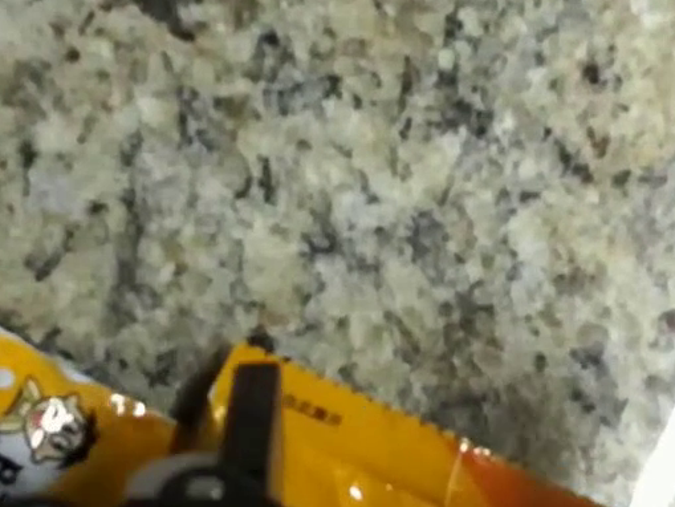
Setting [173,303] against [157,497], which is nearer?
[157,497]

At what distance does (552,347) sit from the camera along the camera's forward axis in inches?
7.60

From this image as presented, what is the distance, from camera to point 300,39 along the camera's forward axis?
19.2 cm

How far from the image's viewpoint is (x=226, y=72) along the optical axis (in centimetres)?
18.9

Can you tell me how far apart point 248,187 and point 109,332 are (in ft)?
0.124

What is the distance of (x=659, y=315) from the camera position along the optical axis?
0.648 feet

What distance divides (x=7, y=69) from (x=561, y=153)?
0.355 feet

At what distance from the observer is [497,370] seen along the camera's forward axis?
0.626ft

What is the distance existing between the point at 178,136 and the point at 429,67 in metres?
0.051

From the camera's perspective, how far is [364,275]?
0.189 metres

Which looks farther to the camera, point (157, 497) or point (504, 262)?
point (504, 262)

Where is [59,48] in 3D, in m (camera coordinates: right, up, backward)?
(-0.052, 0.038, -0.185)

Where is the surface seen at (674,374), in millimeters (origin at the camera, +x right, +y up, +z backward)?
(69, -25, -197)

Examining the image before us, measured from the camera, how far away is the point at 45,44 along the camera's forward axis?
0.184 m

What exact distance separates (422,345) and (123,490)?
0.204ft

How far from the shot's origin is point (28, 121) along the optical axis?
0.182 metres

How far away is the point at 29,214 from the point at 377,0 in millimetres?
79

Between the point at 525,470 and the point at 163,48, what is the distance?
108mm

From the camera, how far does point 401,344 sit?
7.41 inches

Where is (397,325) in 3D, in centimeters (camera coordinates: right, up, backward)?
(1.2, -1.4, -18.9)

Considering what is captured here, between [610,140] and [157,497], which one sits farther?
[610,140]
